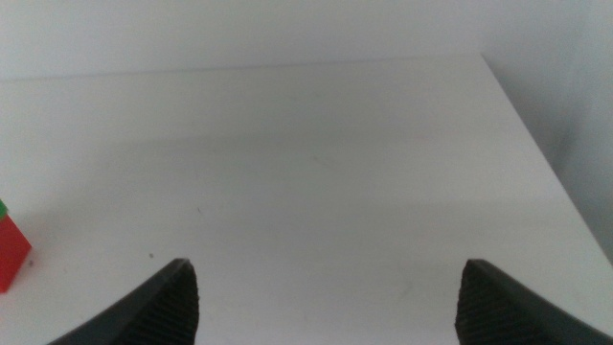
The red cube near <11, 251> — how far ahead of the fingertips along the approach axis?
Around 0.218 m
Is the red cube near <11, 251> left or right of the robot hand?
Left
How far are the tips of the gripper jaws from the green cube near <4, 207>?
Around 0.339 m
